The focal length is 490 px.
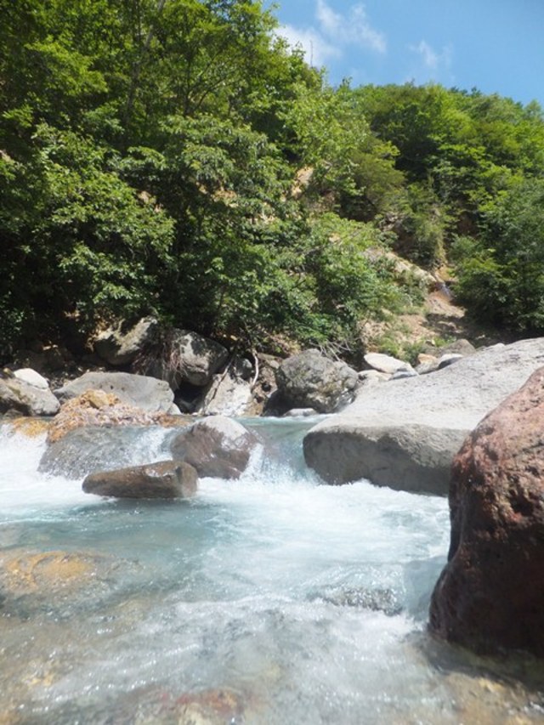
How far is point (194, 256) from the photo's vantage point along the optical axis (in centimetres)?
1404

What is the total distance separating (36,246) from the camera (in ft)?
44.7

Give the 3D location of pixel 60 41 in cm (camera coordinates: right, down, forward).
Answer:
(-667, -1014, 1553)

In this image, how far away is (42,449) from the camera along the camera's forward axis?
8.18 m

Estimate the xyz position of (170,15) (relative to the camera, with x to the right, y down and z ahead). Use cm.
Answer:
(-344, -1173, 1664)

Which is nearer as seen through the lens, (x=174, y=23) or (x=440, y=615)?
(x=440, y=615)

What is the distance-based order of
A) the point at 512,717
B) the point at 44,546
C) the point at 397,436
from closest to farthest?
the point at 512,717 → the point at 44,546 → the point at 397,436

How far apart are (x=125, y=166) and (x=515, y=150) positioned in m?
23.7

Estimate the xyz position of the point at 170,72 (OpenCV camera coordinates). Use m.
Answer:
(-3.53, -10.08, 17.11)

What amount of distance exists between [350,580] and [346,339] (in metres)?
12.7

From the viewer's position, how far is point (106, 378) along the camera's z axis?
436 inches

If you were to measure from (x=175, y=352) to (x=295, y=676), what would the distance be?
434 inches

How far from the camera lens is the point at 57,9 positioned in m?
16.5

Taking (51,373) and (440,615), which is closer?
(440,615)

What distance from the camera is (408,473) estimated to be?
5.91 m

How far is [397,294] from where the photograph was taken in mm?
17578

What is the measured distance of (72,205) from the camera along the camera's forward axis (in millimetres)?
12508

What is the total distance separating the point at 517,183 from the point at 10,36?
70.3 ft

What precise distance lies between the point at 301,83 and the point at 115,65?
8.55m

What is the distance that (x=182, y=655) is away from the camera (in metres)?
2.56

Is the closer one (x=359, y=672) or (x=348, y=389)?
(x=359, y=672)

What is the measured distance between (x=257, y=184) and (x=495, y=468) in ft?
43.9

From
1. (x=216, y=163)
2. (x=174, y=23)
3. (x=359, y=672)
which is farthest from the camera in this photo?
(x=174, y=23)
